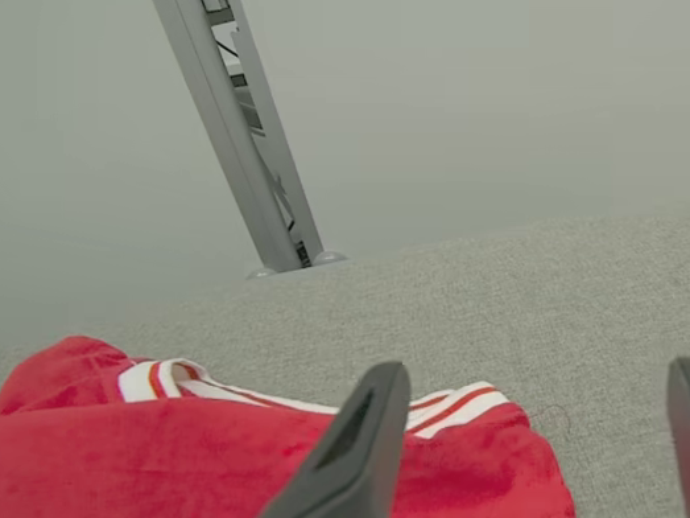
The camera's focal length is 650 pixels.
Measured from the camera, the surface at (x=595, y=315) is 29.1 centimeters away.
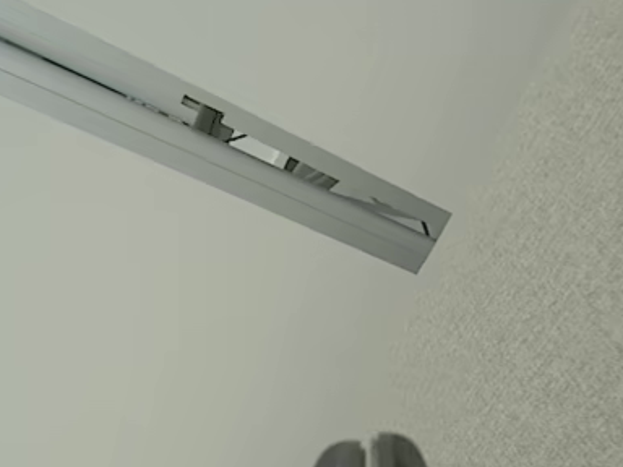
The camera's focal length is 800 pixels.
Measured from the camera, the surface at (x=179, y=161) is 55.7 centimeters away.
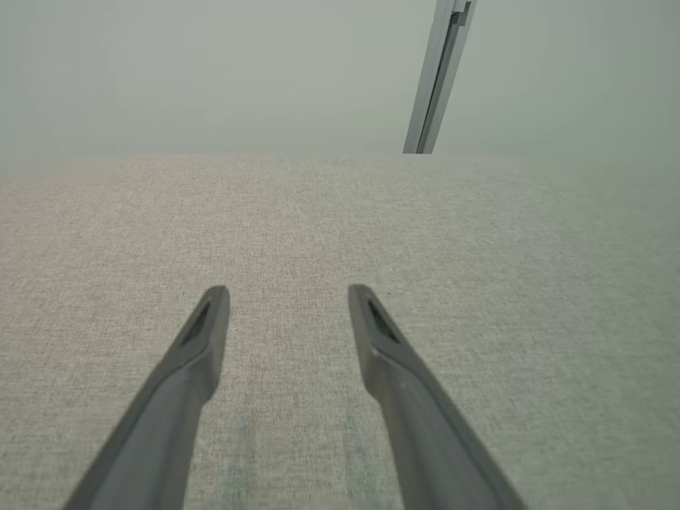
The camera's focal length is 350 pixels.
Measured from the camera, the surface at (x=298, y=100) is 55.9 centimeters away.
